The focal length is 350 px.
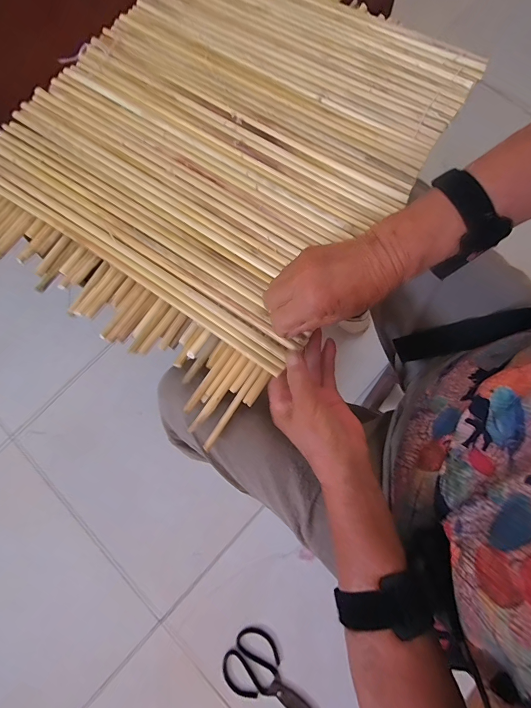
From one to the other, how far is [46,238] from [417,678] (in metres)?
0.491

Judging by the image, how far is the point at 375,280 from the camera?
278 mm

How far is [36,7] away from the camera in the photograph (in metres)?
0.479

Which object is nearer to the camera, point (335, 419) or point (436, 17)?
point (335, 419)

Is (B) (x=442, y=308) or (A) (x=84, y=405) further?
(A) (x=84, y=405)

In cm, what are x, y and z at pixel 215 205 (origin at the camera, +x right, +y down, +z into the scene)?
(-5.4, -16.5, 37.3)

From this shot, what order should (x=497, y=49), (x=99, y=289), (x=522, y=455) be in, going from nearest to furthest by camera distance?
(x=522, y=455) → (x=99, y=289) → (x=497, y=49)

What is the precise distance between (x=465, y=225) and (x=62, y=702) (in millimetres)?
1020

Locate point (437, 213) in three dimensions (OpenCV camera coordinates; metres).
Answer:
(0.133, -0.110, 0.262)

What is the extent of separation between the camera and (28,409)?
0.825 metres

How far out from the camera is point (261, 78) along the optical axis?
1.301ft

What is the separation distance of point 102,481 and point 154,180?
25.33 inches

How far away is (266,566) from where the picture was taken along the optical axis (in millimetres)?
747

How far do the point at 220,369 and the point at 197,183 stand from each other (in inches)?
8.22

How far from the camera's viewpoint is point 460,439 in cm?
29.1

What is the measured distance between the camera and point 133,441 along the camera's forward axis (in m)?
0.809

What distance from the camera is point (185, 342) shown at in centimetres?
36.2

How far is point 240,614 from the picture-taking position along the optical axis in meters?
0.736

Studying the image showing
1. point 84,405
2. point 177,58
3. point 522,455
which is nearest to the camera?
point 522,455

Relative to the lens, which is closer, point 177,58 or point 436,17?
point 177,58

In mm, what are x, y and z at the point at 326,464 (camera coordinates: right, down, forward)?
(51, 91, 304)

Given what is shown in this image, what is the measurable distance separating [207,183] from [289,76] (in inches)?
6.70

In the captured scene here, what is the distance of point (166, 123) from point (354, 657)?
20.72 inches
